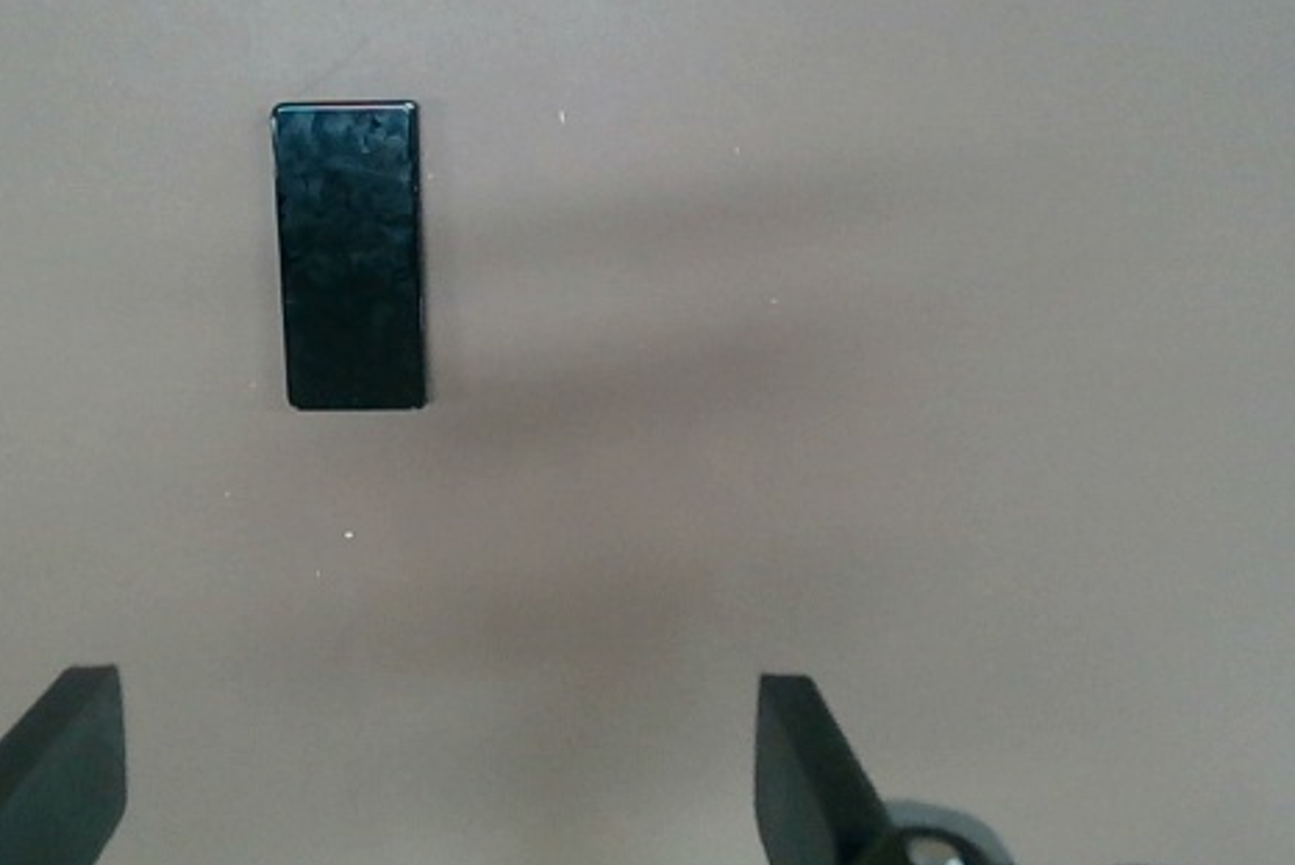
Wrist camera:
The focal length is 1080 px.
### Along its longest axis, how long is the black phone?
15.6 centimetres.

### Width of the black phone please.
7.1 centimetres.

### Estimate the camera's range to the black phone.
53.6 centimetres.

